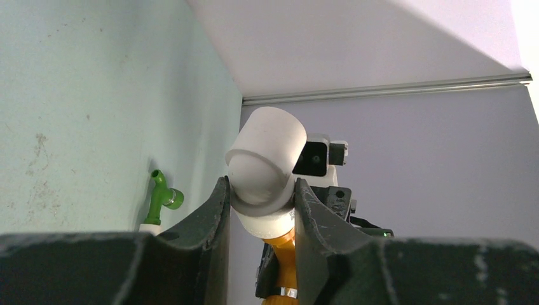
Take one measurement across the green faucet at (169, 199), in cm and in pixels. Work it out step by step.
Physical span ≈ 6.1 cm
Endpoints: (151, 196), (182, 201)
Span in pixels = √((182 − 151)² + (201 − 196)²) = 31 px
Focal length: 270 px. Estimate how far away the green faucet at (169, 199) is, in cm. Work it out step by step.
Depth = focal length × physical span / span in pixels = 270 × 6.1 / 31 = 53.1 cm
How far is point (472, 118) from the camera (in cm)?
89.0
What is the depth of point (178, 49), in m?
0.60
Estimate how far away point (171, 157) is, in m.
0.57
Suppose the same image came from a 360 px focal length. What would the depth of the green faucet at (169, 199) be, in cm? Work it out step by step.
Depth = focal length × physical span / span in pixels = 360 × 6.1 / 31 = 70.8 cm
